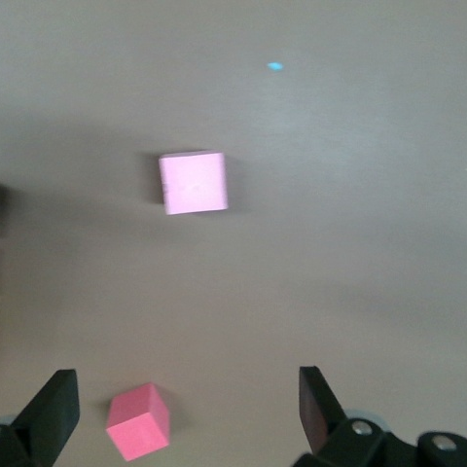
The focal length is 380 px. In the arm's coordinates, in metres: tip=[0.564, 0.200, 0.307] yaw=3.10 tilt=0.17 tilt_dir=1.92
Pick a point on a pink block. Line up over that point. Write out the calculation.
Pink block: at (137, 428)
Where the gripper would land: (185, 215)
Error right in the picture ≈ -0.069 m
Error up in the picture ≈ -0.261 m
Picture right, in the arm's axes = (cos(yaw), sin(yaw)) = (cos(3.10), sin(3.10)) = (-0.999, 0.042)
Picture up, in the arm's axes = (-sin(yaw), cos(yaw)) = (-0.042, -0.999)
Move = error right × picture right + error up × picture up = -0.069 × (-0.999, 0.042) + (-0.261) × (-0.042, -0.999) = (0.080, 0.258) m
Goal = tip + move = (0.564, 0.200) + (0.080, 0.258) = (0.644, 0.458) m
Distance to move = √(0.080² + 0.258²) = 0.270 m
Lined up already (within 0.02 m)? 0.270 ≥ 0.02, so no
